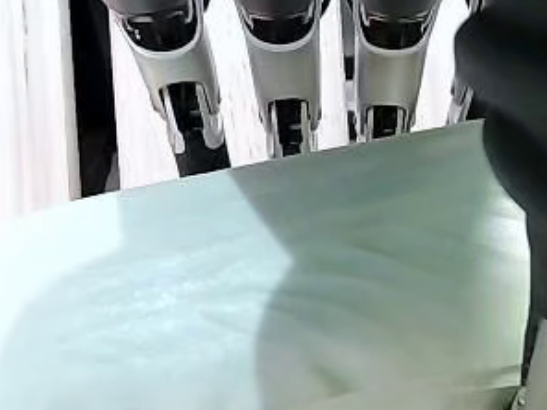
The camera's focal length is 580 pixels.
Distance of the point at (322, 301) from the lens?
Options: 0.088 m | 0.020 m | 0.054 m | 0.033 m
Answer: 0.088 m
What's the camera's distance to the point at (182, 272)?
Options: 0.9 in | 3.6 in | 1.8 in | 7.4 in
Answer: 3.6 in
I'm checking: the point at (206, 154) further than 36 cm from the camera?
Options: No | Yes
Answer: No
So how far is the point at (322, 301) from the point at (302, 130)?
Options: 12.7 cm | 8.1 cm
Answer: 8.1 cm
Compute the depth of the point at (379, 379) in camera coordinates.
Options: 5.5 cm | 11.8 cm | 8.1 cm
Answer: 8.1 cm
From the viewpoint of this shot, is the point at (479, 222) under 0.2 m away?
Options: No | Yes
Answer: Yes
